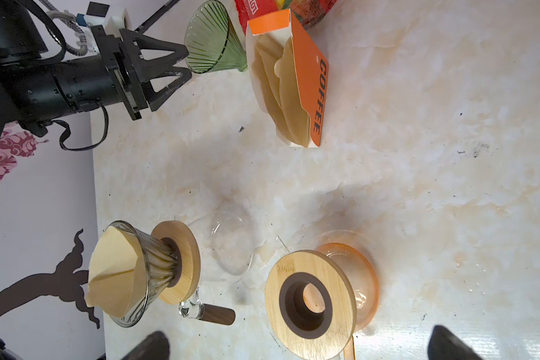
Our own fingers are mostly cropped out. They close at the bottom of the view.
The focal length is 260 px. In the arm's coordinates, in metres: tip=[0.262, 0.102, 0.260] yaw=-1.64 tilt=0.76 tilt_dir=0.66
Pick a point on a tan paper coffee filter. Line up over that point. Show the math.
Tan paper coffee filter: at (296, 116)
Going straight down, the gripper lands at: (409, 252)
Error right in the picture ≈ -0.112 m
Error up in the picture ≈ 0.152 m
Picture right, in the arm's axes = (cos(yaw), sin(yaw)) = (cos(-1.64), sin(-1.64)) = (-0.069, -0.998)
Picture up, in the arm's axes = (-sin(yaw), cos(yaw)) = (0.998, -0.069)
Move = error right × picture right + error up × picture up = -0.112 × (-0.069, -0.998) + 0.152 × (0.998, -0.069) = (0.159, 0.101) m
New position = tip + move = (0.262, 0.102) + (0.159, 0.101) = (0.421, 0.203) m
Length of the move = √(0.159² + 0.101²) = 0.188 m
Already lined up (within 0.02 m)? 0.188 ≥ 0.02, so no
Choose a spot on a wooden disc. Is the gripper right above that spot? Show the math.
Wooden disc: at (314, 335)
Going straight down, the gripper lands at: (409, 252)
Error right in the picture ≈ -0.072 m
Error up in the picture ≈ -0.068 m
Picture right, in the arm's axes = (cos(yaw), sin(yaw)) = (cos(-1.64), sin(-1.64)) = (-0.069, -0.998)
Picture up, in the arm's axes = (-sin(yaw), cos(yaw)) = (0.998, -0.069)
Move = error right × picture right + error up × picture up = -0.072 × (-0.069, -0.998) + (-0.068) × (0.998, -0.069) = (-0.063, 0.077) m
New position = tip + move = (0.262, 0.102) + (-0.063, 0.077) = (0.199, 0.179) m
Length of the move = √((-0.063)² + 0.077²) = 0.099 m
Lined up (within 0.02 m)? 0.099 ≥ 0.02, so no
